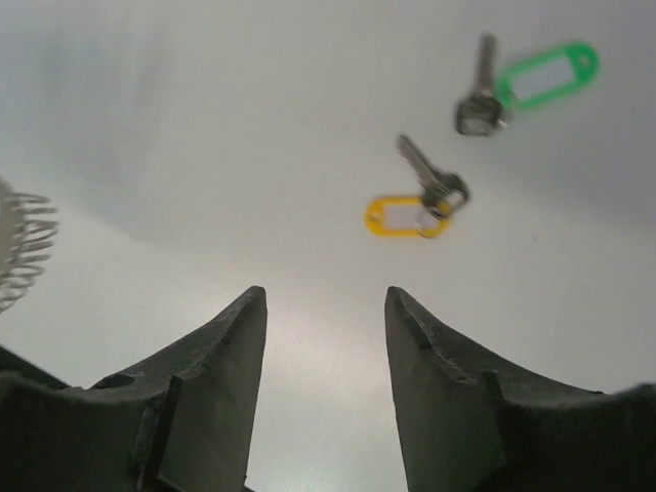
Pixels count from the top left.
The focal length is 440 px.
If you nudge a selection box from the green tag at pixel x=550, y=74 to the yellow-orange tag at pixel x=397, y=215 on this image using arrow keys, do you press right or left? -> left
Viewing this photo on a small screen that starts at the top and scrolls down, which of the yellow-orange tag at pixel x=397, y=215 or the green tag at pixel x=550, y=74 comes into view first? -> the green tag
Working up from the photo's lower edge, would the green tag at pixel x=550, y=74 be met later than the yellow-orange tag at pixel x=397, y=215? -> yes
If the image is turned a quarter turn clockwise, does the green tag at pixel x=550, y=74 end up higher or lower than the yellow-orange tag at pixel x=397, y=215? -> lower
